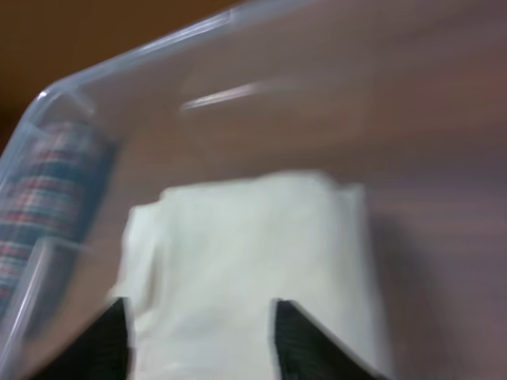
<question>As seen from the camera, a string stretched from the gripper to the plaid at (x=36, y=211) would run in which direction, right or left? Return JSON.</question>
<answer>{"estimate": "left"}</answer>
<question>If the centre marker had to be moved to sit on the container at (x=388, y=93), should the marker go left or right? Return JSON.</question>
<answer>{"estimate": "right"}</answer>
